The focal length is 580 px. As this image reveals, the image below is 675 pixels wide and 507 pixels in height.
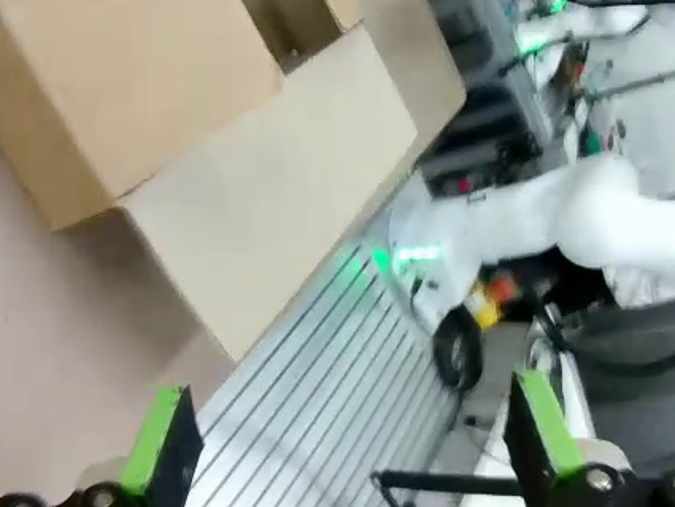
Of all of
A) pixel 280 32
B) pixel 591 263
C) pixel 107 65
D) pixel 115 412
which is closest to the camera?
pixel 107 65

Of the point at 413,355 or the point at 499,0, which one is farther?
the point at 499,0

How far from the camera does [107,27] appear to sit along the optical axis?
28.8 cm

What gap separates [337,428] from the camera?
78.9 centimetres

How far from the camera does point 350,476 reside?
79.6 centimetres

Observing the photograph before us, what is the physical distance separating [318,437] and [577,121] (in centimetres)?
161.2

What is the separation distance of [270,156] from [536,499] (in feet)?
1.131

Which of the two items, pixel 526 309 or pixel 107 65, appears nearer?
pixel 107 65

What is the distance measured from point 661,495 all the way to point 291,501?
0.690 metres

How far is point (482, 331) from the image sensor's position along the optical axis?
106.7cm

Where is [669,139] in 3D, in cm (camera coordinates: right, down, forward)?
(188.3, -61.4, 284.9)

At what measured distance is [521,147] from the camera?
1845 millimetres

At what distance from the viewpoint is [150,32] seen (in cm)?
29.9

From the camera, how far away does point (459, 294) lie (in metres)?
0.938

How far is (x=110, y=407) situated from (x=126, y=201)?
16.8 cm

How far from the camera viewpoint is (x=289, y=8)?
22.55 inches

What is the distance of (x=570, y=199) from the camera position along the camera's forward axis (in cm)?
76.5

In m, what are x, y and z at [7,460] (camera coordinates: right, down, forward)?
(-0.217, 0.141, 0.323)

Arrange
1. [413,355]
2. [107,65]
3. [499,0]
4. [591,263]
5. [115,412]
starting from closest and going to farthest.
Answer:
[107,65] < [115,412] < [591,263] < [413,355] < [499,0]

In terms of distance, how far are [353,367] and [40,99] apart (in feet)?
2.059

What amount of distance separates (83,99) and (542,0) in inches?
76.53

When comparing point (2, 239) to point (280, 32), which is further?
point (280, 32)

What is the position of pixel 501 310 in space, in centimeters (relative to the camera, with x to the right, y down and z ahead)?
(31.0, 11.0, 106.5)
